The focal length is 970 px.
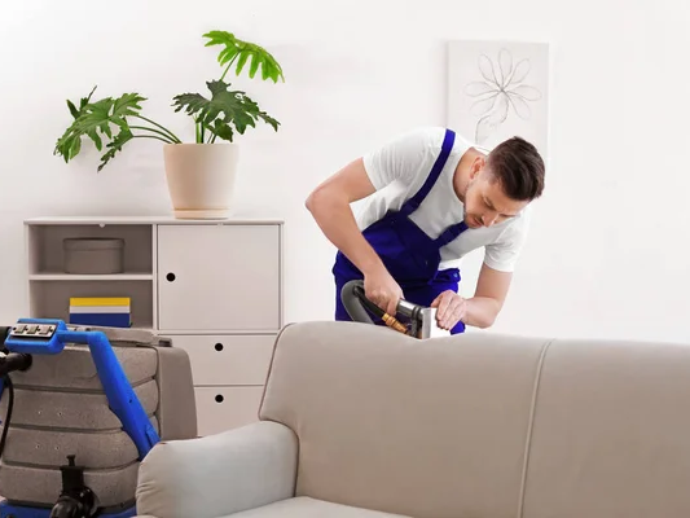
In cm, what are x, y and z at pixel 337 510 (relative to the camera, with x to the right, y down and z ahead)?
(-2, 61, 235)

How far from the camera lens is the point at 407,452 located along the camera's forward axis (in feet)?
7.82

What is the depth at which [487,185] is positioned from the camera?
252 centimetres

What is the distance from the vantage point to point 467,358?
95.1 inches

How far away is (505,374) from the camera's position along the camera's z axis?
2.36 m

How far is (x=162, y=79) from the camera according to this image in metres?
4.12

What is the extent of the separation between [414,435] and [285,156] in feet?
6.72

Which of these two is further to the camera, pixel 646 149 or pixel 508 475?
pixel 646 149

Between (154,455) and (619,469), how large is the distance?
1056 millimetres

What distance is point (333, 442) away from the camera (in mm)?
2465

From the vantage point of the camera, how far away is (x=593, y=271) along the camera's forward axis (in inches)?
170

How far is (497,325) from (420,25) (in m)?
1.35

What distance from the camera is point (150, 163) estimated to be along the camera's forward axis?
163 inches

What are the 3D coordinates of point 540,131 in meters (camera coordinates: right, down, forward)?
(0.86, -0.56, 4.27)

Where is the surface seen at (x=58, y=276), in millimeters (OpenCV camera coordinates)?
(-1106, 68, 3771)

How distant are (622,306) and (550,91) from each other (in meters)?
1.00

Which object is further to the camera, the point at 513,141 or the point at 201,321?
the point at 201,321

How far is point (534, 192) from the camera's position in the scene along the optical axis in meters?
2.49

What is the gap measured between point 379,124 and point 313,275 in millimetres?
712

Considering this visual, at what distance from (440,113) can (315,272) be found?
34.8 inches

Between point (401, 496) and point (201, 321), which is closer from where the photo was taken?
point (401, 496)
